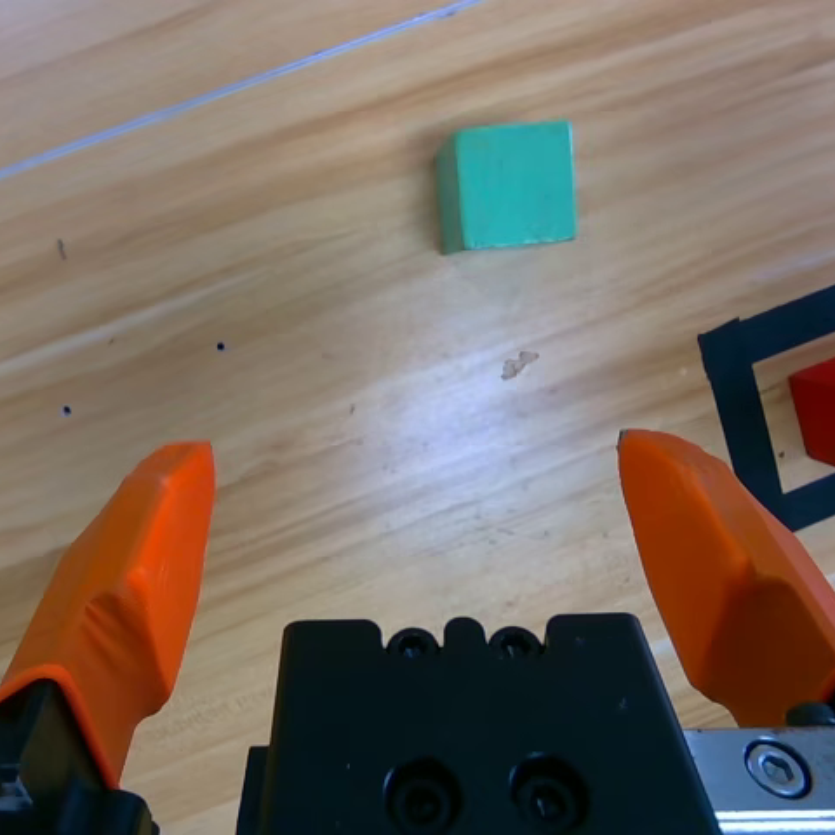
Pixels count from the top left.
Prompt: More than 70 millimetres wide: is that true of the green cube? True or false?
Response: false

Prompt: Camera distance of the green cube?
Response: 233 millimetres

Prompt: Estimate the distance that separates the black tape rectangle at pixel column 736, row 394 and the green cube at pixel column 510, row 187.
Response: 145 millimetres

